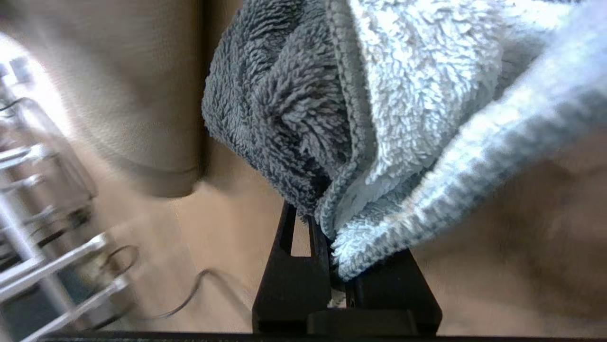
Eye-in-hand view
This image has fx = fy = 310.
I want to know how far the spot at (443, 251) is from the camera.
18.9 centimeters

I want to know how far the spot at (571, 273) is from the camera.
14.6 centimeters

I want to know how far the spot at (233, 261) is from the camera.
38.3 centimeters

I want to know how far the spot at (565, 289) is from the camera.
15.1 centimeters

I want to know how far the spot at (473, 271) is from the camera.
18.1 centimeters

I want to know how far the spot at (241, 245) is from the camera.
35.1 centimeters

